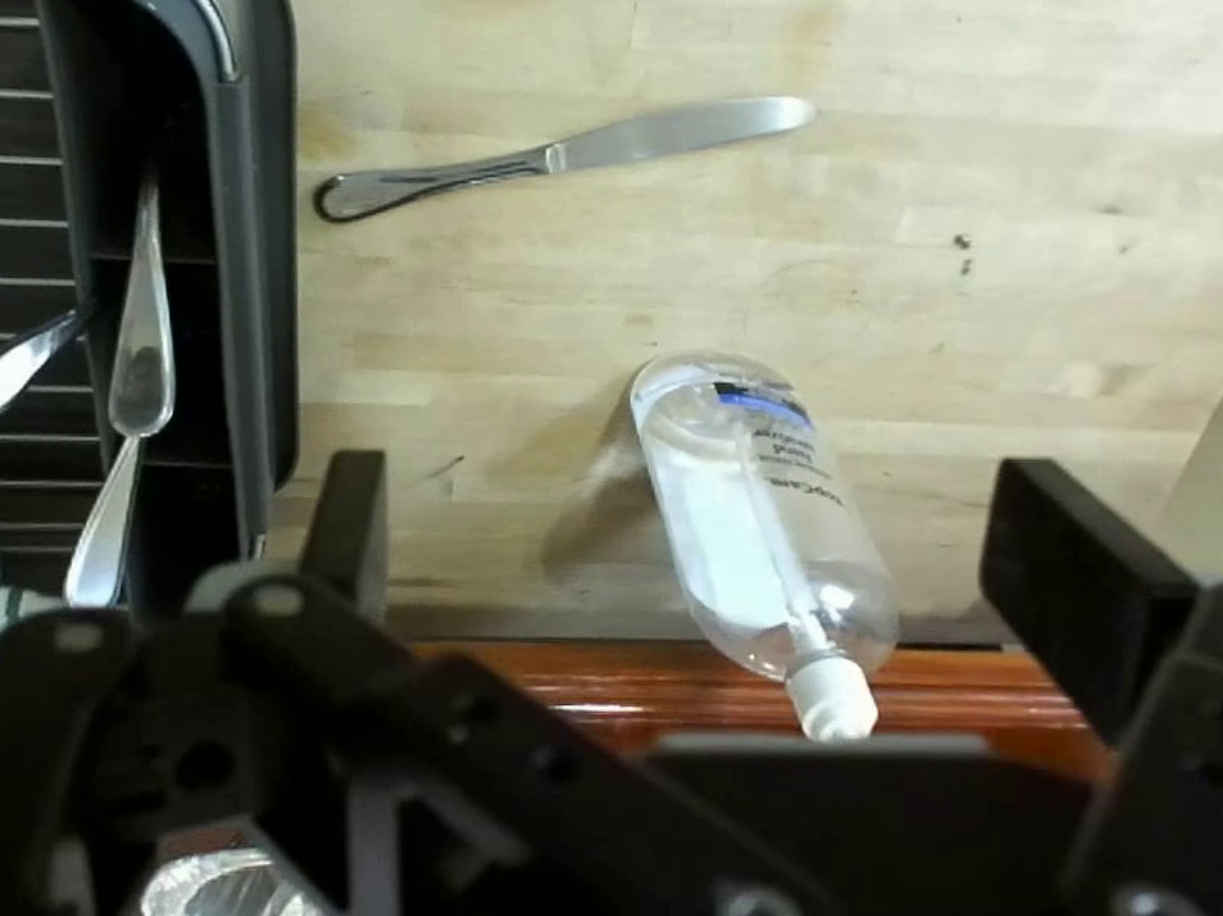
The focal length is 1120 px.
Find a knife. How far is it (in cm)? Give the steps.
Pixel: (689, 127)
Edge pixels: (315, 203), (808, 103)
Size in the image = sqrt((808 - 315)^2 + (203 - 103)^2) = 503 px
Real size ≈ 24.8 cm
Depth = focal length * real size / size in the image = 1120 * 24.8 / 503 = 55.2 cm
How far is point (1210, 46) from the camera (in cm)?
53.6
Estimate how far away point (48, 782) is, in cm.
8.8
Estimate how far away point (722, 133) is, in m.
0.552
